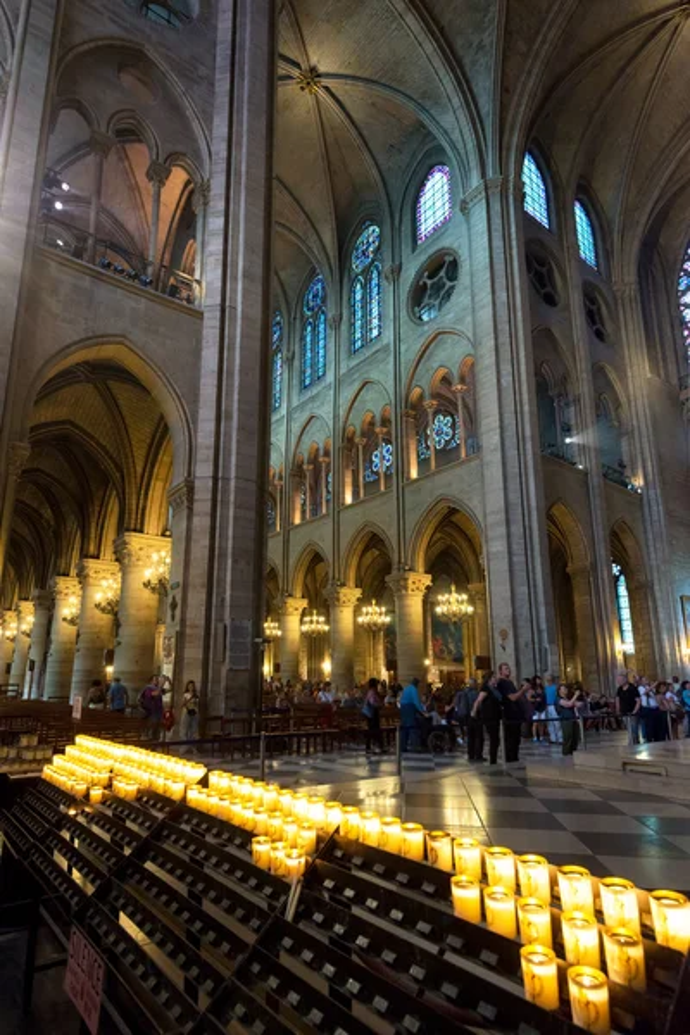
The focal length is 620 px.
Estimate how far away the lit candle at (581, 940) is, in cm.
167.1
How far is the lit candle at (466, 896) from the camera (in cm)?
201.8
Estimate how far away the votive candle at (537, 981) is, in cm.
155.7
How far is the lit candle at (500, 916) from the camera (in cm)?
189.6
